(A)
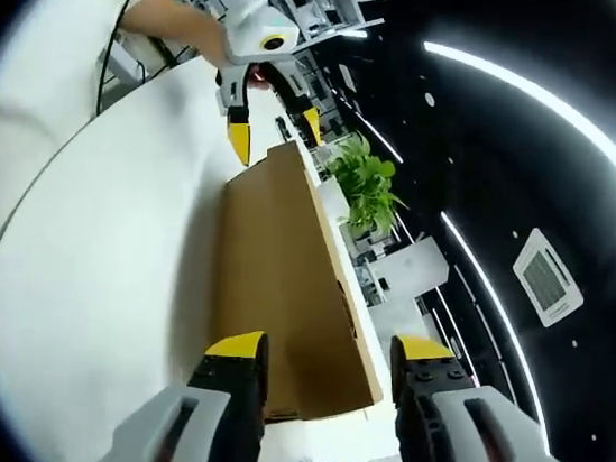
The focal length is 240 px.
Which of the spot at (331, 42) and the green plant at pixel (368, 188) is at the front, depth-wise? The green plant at pixel (368, 188).
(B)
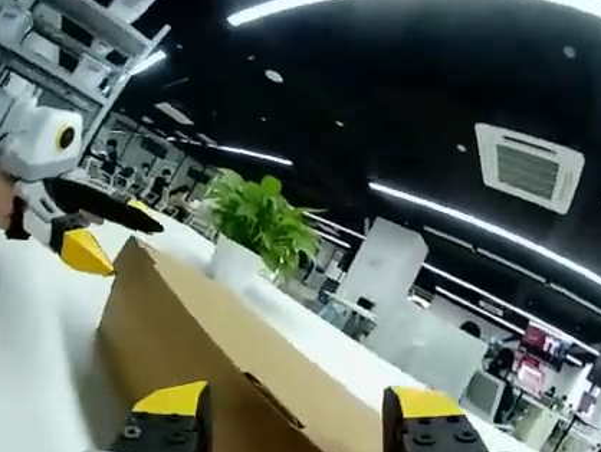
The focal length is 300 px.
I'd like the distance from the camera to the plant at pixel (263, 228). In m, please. 0.8 m.
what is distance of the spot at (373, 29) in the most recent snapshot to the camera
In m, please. 2.0 m.
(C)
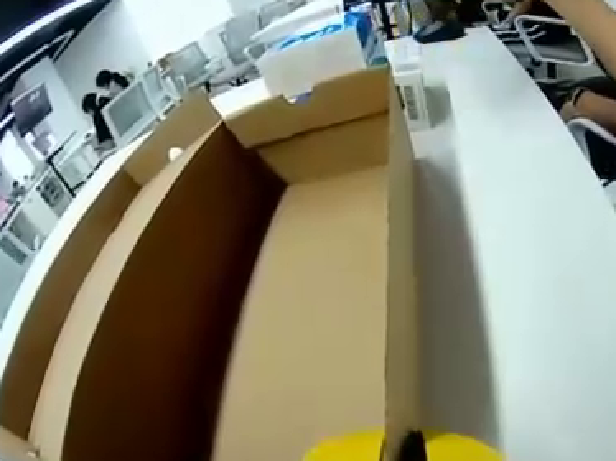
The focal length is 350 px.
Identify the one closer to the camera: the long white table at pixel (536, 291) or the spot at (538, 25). The long white table at pixel (536, 291).
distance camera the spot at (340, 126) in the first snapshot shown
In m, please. 5.3 m.
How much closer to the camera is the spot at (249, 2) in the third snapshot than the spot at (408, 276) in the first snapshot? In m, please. 1.5 m.
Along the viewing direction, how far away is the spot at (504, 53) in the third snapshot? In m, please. 0.4 m.
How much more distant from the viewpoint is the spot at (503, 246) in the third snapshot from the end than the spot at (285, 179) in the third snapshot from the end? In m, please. 2.2 m.
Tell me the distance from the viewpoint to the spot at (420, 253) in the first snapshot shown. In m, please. 5.4 m.
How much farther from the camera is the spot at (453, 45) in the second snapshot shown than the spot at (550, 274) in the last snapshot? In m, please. 1.5 m.
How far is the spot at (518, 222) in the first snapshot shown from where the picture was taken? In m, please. 1.9 m.
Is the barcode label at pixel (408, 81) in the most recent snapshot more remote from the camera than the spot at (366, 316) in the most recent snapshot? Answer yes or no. Yes.
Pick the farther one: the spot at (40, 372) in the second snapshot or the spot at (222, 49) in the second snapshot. The spot at (222, 49) in the second snapshot.
